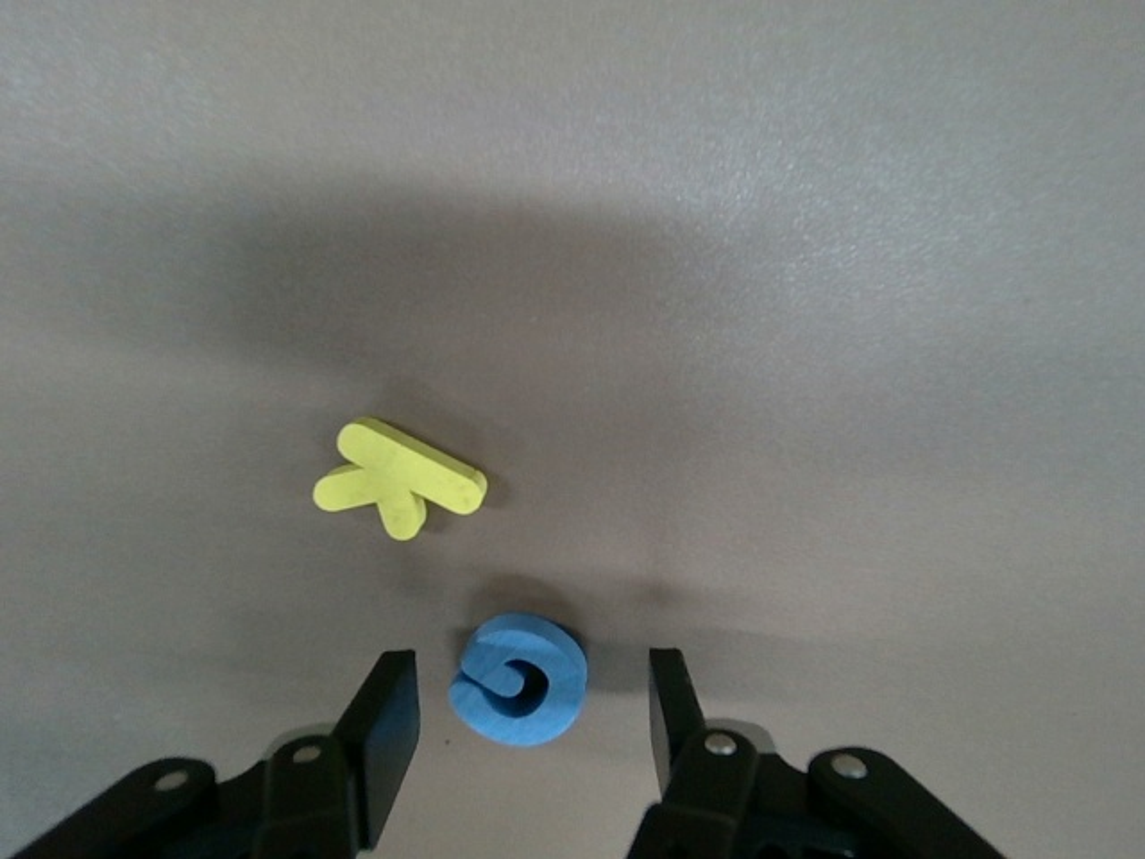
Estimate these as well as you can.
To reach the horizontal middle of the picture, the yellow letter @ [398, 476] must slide right.
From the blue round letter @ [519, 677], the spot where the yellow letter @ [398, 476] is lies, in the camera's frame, 2.5 cm left, 4.8 cm up and 1.4 cm back.
